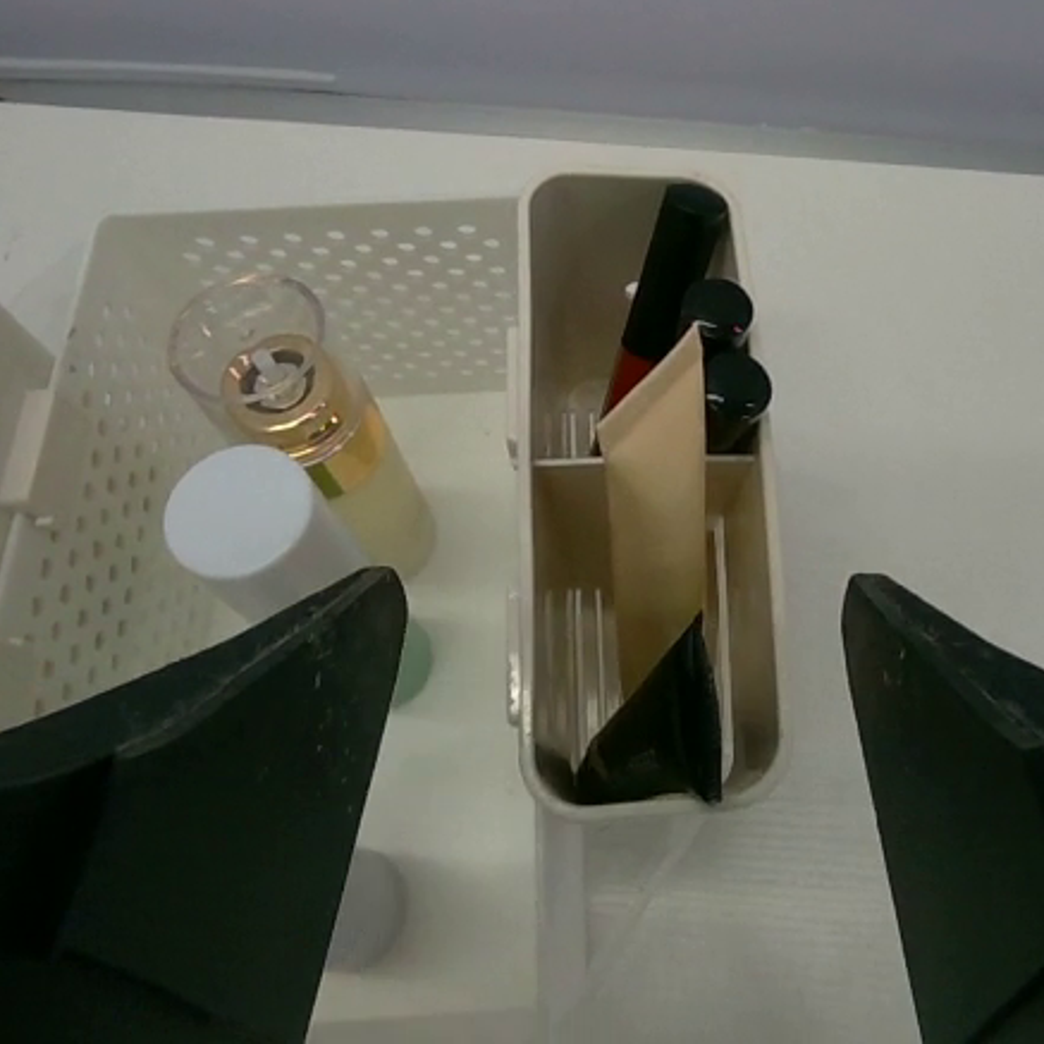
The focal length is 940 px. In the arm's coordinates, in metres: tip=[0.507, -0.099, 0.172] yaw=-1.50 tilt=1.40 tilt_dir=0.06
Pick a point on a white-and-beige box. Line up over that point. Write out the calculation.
White-and-beige box: pixel (118, 306)
Where the gripper would land: (623, 653)
Offset right in the image ≈ -0.135 m
Offset up in the image ≈ 0.101 m
Image right, in the arm's axes = (cos(yaw), sin(yaw)) = (cos(-1.50), sin(-1.50)) = (0.071, -0.997)
Image up, in the arm's axes = (-sin(yaw), cos(yaw)) = (0.997, 0.071)
Move = offset right · image right + offset up · image up = -0.135 · (0.071, -0.997) + 0.101 · (0.997, 0.071) = (0.091, 0.142) m
Target = tip + move = (0.507, -0.099) + (0.091, 0.142) = (0.598, 0.043) m
Distance to move = √(0.091² + 0.142²) = 0.169 m
Lined up before moving (within 0.02 m)? 0.169 ≥ 0.02, so no
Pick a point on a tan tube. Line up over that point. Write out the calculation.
Tan tube: pixel (655, 495)
Where the gripper would land: (623, 653)
Offset right in the image ≈ 0.005 m
Offset up in the image ≈ 0.021 m
Image right, in the arm's axes = (cos(yaw), sin(yaw)) = (cos(-1.50), sin(-1.50)) = (0.071, -0.997)
Image up, in the arm's axes = (-sin(yaw), cos(yaw)) = (0.997, 0.071)
Move = offset right · image right + offset up · image up = 0.005 · (0.071, -0.997) + 0.021 · (0.997, 0.071) = (0.021, -0.003) m
Target = tip + move = (0.507, -0.099) + (0.021, -0.003) = (0.528, -0.102) m
Distance to move = √(0.021² + (-0.003)²) = 0.021 m
Lined up before moving (within 0.02 m)? 0.021 ≥ 0.02, so no
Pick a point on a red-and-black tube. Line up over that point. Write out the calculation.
Red-and-black tube: pixel (662, 292)
Where the gripper would land: (623, 653)
Offset right in the image ≈ 0.007 m
Offset up in the image ≈ 0.070 m
Image right, in the arm's axes = (cos(yaw), sin(yaw)) = (cos(-1.50), sin(-1.50)) = (0.071, -0.997)
Image up, in the arm's axes = (-sin(yaw), cos(yaw)) = (0.997, 0.071)
Move = offset right · image right + offset up · image up = 0.007 · (0.071, -0.997) + 0.070 · (0.997, 0.071) = (0.070, -0.002) m
Target = tip + move = (0.507, -0.099) + (0.070, -0.002) = (0.577, -0.101) m
Distance to move = √(0.070² + (-0.002)²) = 0.070 m
Lined up before moving (within 0.02 m)? 0.070 ≥ 0.02, so no
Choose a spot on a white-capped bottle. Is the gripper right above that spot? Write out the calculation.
White-capped bottle: pixel (249, 531)
Where the gripper would land: (623, 653)
Offset right in the image ≈ -0.075 m
Offset up in the image ≈ 0.023 m
Image right, in the arm's axes = (cos(yaw), sin(yaw)) = (cos(-1.50), sin(-1.50)) = (0.071, -0.997)
Image up, in the arm's axes = (-sin(yaw), cos(yaw)) = (0.997, 0.071)
Move = offset right · image right + offset up · image up = -0.075 · (0.071, -0.997) + 0.023 · (0.997, 0.071) = (0.018, 0.076) m
Target = tip + move = (0.507, -0.099) + (0.018, 0.076) = (0.525, -0.023) m
Distance to move = √(0.018² + 0.076²) = 0.078 m
Lined up (within 0.02 m)? 0.078 ≥ 0.02, so no
